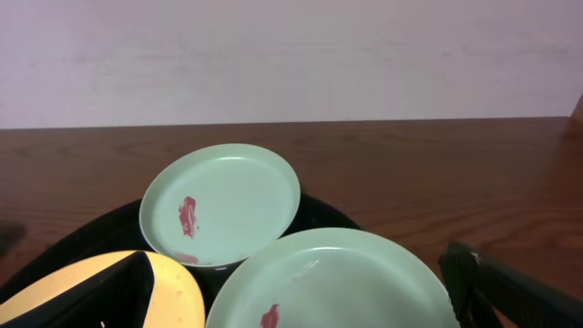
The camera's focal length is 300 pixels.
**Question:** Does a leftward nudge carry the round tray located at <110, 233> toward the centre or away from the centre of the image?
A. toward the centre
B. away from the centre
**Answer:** B

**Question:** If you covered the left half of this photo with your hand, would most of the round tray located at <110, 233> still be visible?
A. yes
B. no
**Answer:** B

